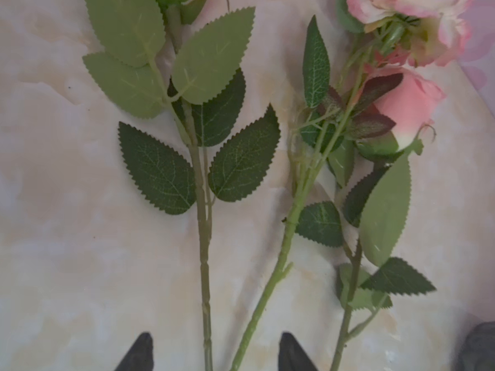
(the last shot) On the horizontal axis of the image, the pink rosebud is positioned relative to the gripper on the right.
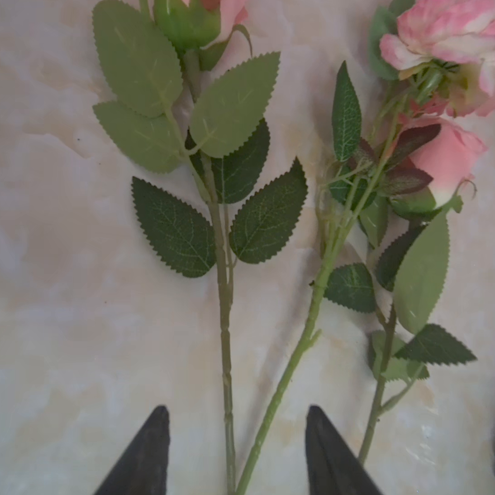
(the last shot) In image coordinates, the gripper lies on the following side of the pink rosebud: left.
